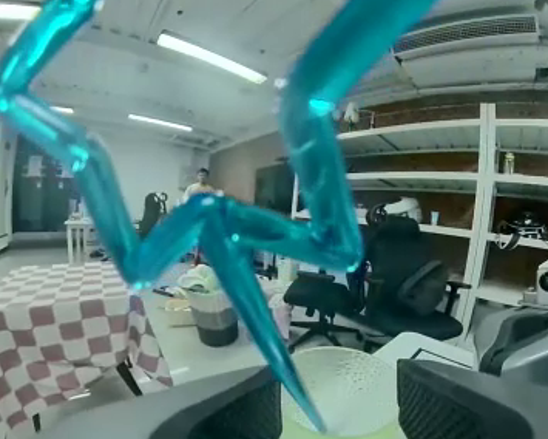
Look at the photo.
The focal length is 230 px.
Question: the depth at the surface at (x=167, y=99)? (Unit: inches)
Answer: 166.8 in

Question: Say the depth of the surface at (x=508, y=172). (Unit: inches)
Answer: 45.2 in

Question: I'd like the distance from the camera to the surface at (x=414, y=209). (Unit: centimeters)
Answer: 187.0 cm

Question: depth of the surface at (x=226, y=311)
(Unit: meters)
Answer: 1.625 m

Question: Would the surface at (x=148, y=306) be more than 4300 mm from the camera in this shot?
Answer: Nope

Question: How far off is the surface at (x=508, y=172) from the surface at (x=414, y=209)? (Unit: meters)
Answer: 0.867 m

